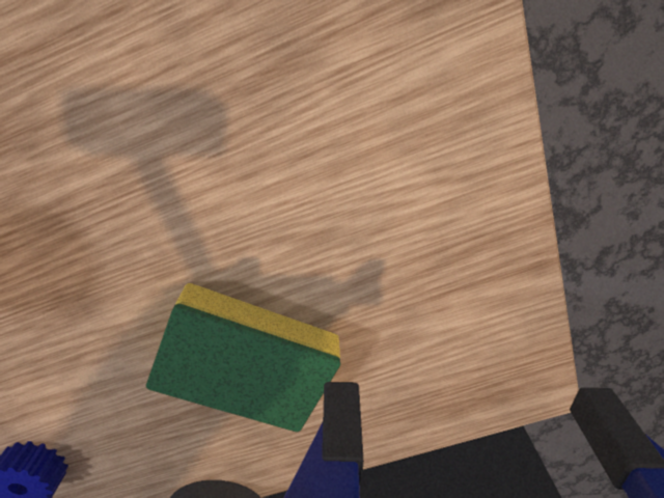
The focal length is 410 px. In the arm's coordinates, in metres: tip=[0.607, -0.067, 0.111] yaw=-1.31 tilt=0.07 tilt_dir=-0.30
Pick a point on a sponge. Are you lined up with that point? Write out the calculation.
Sponge: at (243, 359)
Where the gripper would land: (389, 213)
Offset right in the image ~ -0.089 m
Offset up in the image ~ -0.088 m
Image right, in the arm's axes = (cos(yaw), sin(yaw)) = (cos(-1.31), sin(-1.31)) = (0.258, -0.966)
Image up, in the arm's axes = (-sin(yaw), cos(yaw)) = (0.966, 0.258)
Move = offset right * image right + offset up * image up = -0.089 * (0.258, -0.966) + (-0.088) * (0.966, 0.258) = (-0.108, 0.063) m
New position = tip + move = (0.607, -0.067) + (-0.108, 0.063) = (0.499, -0.004) m
Distance to move = sqrt((-0.108)**2 + 0.063**2) = 0.125 m
Lined up (within 0.02 m)? 0.125 >= 0.02, so no
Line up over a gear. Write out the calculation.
Gear: at (30, 471)
Where the gripper would land: (389, 213)
Offset right in the image ~ -0.259 m
Offset up in the image ~ -0.206 m
Image right, in the arm's axes = (cos(yaw), sin(yaw)) = (cos(-1.31), sin(-1.31)) = (0.258, -0.966)
Image up, in the arm's axes = (-sin(yaw), cos(yaw)) = (0.966, 0.258)
Move = offset right * image right + offset up * image up = -0.259 * (0.258, -0.966) + (-0.206) * (0.966, 0.258) = (-0.266, 0.197) m
New position = tip + move = (0.607, -0.067) + (-0.266, 0.197) = (0.341, 0.130) m
Distance to move = sqrt((-0.266)**2 + 0.197**2) = 0.331 m
Already lined up (within 0.02 m)? 0.331 >= 0.02, so no
